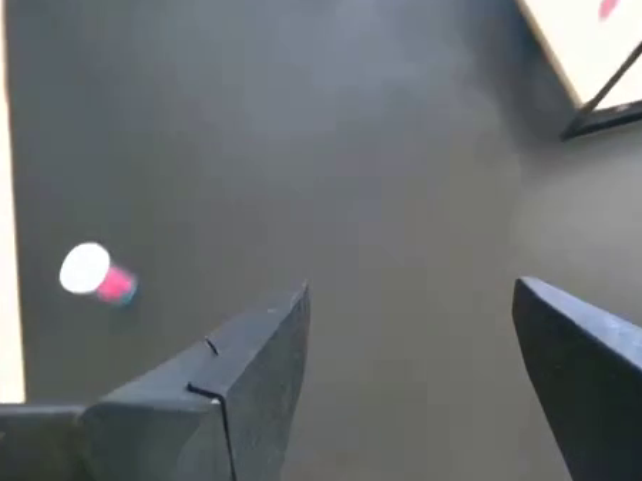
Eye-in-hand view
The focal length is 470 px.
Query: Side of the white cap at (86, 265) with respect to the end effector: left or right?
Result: left
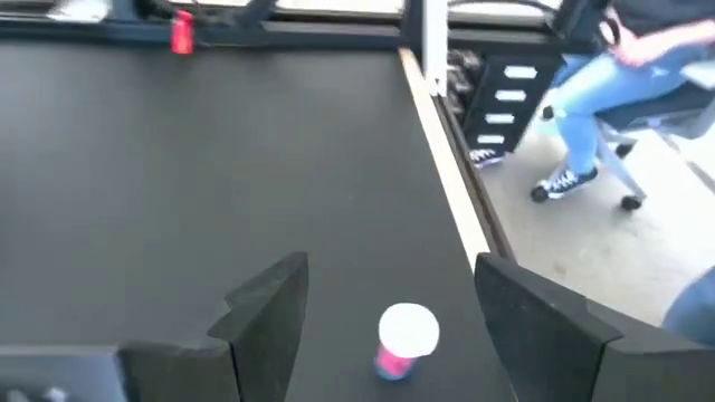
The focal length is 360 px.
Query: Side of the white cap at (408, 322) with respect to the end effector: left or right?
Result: right
